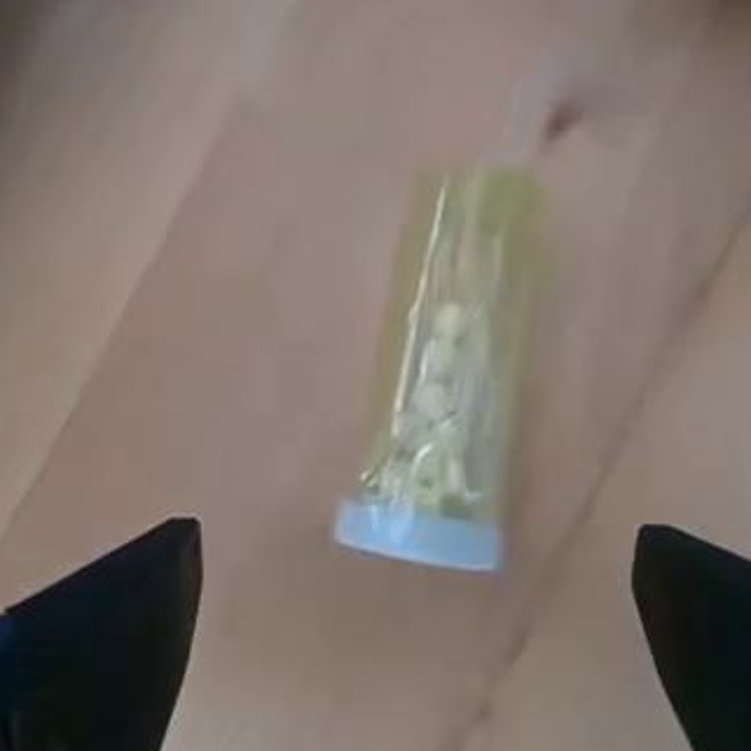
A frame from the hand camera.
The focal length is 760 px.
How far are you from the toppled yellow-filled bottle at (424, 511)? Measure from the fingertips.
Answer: About 2.8 cm.
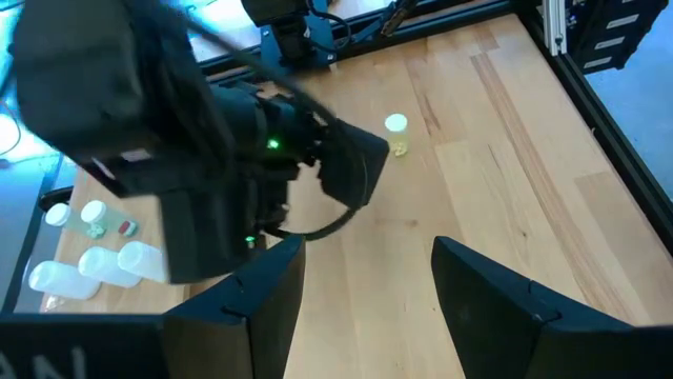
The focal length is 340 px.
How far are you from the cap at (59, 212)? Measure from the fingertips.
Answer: About 44.9 cm.
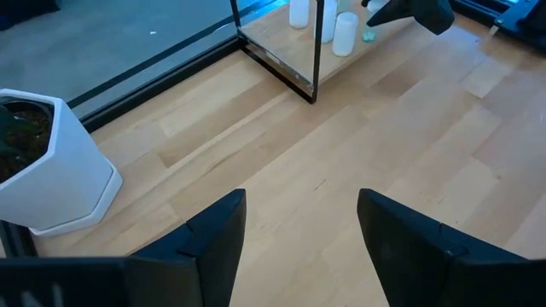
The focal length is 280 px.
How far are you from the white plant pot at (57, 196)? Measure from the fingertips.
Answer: About 32.2 cm.
